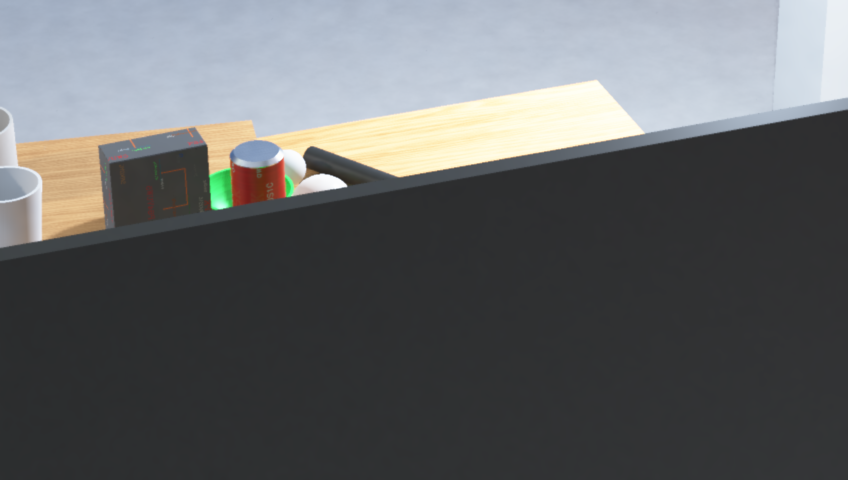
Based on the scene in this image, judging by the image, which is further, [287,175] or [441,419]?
[287,175]

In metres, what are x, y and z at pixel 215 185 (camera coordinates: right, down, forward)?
(-0.217, -0.057, 2.611)

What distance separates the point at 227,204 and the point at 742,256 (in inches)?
25.95

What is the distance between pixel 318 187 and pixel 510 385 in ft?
1.492

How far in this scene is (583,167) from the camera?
6.775ft

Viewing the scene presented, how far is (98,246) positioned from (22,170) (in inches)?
21.14

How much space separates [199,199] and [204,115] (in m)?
2.078

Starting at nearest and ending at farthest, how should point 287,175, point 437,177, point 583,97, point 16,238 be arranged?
point 437,177, point 16,238, point 287,175, point 583,97

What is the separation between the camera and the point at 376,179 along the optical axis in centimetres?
262.7

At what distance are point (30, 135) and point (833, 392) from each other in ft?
7.767

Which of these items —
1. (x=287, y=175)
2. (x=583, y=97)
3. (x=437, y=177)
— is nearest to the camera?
(x=437, y=177)

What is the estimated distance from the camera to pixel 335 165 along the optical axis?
8.714 ft

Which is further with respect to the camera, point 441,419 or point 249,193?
point 249,193

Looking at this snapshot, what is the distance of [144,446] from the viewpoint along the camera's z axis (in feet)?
6.740

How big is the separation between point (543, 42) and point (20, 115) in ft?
3.199

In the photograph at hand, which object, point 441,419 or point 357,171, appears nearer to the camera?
point 441,419

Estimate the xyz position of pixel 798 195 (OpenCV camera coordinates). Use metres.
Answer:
(0.322, -0.038, 2.153)

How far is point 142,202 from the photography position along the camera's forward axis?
2340mm

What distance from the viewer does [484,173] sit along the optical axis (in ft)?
6.684

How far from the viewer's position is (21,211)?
2.417 meters

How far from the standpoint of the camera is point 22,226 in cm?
242.8

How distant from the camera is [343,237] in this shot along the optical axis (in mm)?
2020

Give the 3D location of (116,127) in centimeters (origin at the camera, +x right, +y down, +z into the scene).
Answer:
(-53.9, -19.7, 438.9)
